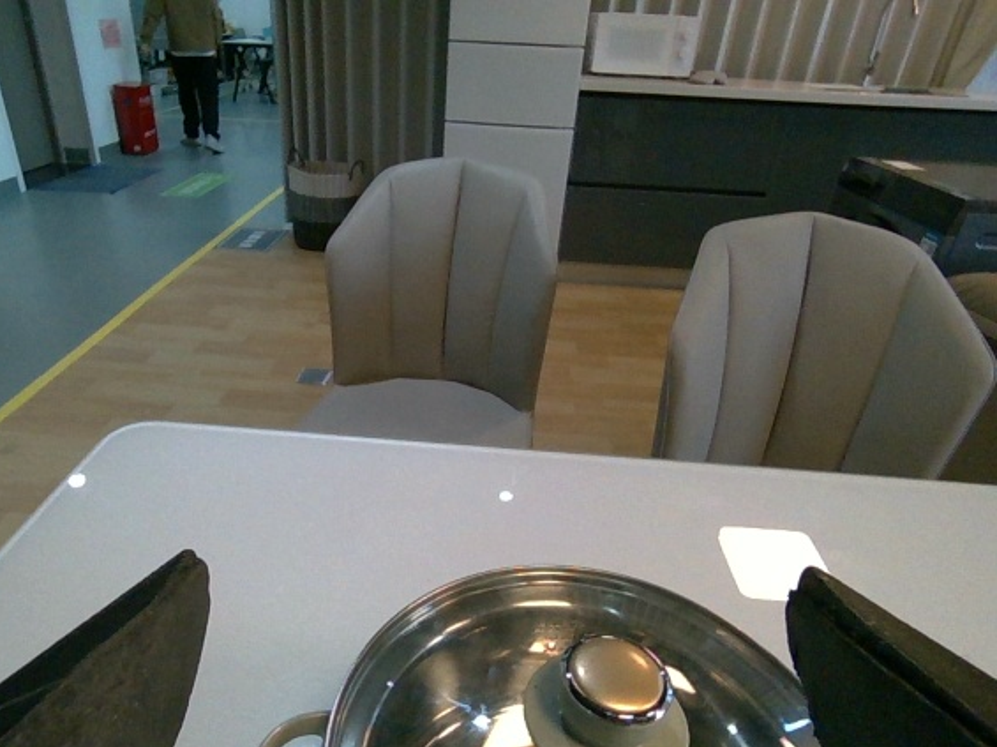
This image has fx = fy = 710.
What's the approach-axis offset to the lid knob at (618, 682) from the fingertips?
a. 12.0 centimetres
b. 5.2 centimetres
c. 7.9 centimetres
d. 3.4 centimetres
a

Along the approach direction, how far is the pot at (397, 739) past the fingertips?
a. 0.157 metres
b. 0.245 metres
a

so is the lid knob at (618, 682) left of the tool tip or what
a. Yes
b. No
b

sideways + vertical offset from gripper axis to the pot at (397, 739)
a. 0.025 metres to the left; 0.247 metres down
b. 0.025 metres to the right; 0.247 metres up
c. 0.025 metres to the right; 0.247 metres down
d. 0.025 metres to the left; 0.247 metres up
a

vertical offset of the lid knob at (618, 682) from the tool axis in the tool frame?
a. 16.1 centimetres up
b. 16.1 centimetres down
b

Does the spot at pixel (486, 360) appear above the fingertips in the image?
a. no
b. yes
b

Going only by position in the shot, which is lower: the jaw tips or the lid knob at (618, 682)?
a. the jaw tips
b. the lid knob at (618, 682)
b

